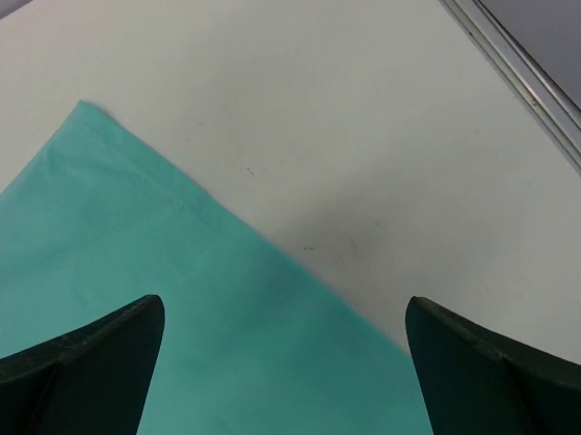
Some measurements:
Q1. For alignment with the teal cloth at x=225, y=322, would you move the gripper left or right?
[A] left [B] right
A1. A

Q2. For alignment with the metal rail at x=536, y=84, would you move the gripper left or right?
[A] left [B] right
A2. B

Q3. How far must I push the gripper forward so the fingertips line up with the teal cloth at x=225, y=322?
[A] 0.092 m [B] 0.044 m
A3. B

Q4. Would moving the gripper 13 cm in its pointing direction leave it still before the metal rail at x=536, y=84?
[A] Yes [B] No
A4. A

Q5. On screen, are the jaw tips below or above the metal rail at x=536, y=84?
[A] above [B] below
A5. B

